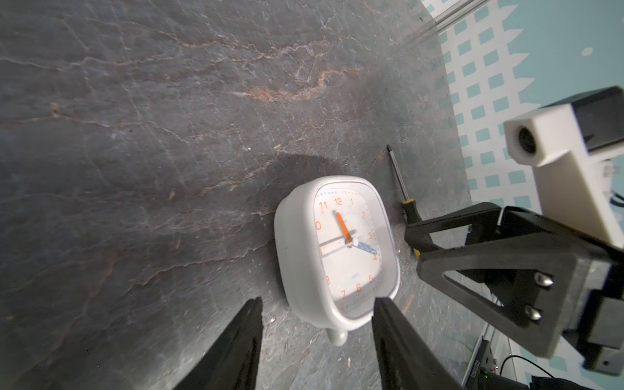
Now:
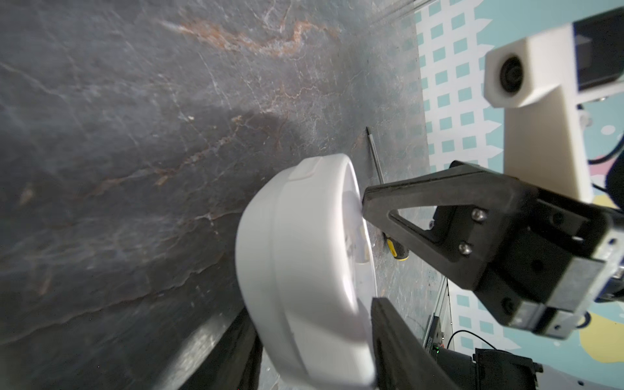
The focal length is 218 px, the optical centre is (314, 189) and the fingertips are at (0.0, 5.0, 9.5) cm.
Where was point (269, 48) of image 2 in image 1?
[299, 95]
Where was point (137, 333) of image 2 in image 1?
[219, 282]
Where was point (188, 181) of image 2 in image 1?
[247, 189]
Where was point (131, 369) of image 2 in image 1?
[216, 304]
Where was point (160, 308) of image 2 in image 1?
[231, 269]
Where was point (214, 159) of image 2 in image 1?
[263, 175]
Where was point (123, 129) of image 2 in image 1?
[213, 158]
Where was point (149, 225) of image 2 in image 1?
[226, 215]
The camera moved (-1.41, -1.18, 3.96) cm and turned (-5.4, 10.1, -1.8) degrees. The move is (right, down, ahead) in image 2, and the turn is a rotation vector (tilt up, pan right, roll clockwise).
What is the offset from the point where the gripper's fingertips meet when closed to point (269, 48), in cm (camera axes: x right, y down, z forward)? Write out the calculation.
Match in image 1: (299, 95)
Lens distortion: small
With the camera's turn undone = (299, 95) rotated by (5.4, -10.1, 1.8) degrees = (261, 65)
Shift in y = 65 − 48 = 17 px
Pixels from centre = 65 − 189 = -124 px
Depth = (focal length × move down − pixels from centre × move ahead) / shift = (218 × (-1.18) − (-124) × 3.96) / 17 = (-257.24 − (-491.04)) / 17 = 233.8 / 17 = 13.8 cm
Right of the camera ≈ -2.9 cm
Down from the camera ≈ -8.3 cm
Offset = (right, down, depth) − fingertips = (-2.9, -8.3, 13.8) − (0.0, 5.0, 9.5) = (-2.9, -13.3, 4.3) cm
Between the fingers? no
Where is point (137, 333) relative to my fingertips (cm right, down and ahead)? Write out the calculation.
Match in image 1: (219, 282)
Lens distortion: small
With the camera's turn undone = (219, 282) rotated by (5.4, -10.1, 1.8) degrees = (171, 263)
Shift in y = 263 − 333 = -70 px
Pixels from centre = 263 − 189 = 74 px
Depth = (focal length × move down − pixels from centre × move ahead) / shift = (218 × (-1.18) − 74 × 3.96) / (-70) = (-257.24 − 293.04) / (-70) = -550.28 / (-70) = 7.9 cm
Right of the camera ≈ -6.4 cm
Down from the camera ≈ 4.9 cm
Offset = (right, down, depth) − fingertips = (-6.4, 4.9, 7.9) − (0.0, 5.0, 9.5) = (-6.4, -0.1, -1.6) cm
Between the fingers? no
